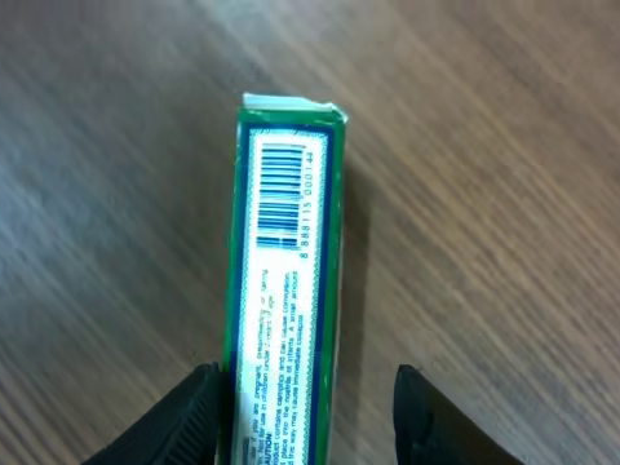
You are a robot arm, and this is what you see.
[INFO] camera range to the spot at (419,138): 13 centimeters
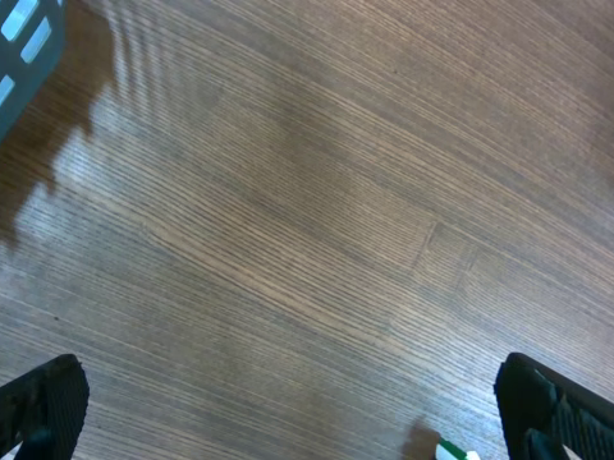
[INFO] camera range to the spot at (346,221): 27 centimeters
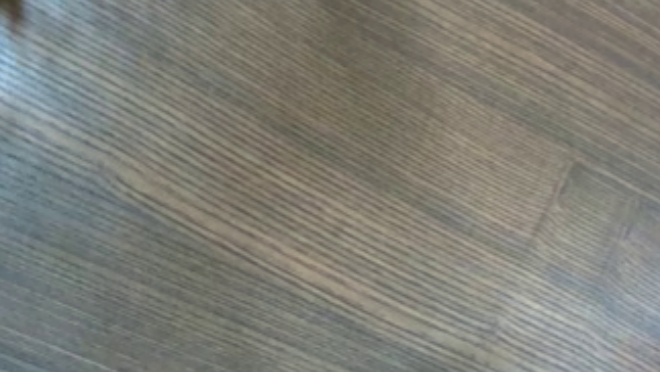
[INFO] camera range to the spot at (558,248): 27 centimeters
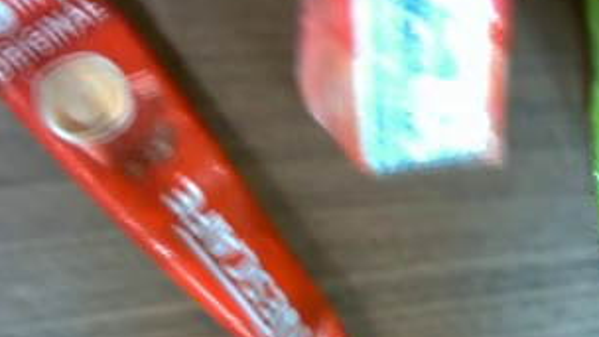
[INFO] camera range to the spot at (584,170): 16 centimeters
